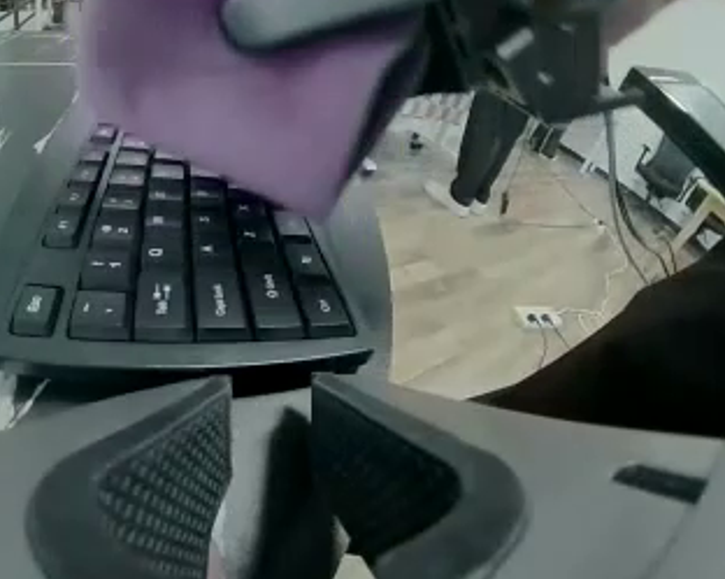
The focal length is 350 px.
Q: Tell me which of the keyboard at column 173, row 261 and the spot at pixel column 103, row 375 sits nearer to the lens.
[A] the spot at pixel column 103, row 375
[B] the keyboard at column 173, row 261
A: A
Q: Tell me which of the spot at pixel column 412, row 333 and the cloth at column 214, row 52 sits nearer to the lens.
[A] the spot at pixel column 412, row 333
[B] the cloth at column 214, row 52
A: B
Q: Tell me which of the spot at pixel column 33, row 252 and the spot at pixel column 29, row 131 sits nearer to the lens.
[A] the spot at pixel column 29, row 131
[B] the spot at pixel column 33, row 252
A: B
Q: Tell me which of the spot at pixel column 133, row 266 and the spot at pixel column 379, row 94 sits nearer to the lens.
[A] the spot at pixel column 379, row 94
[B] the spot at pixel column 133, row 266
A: B
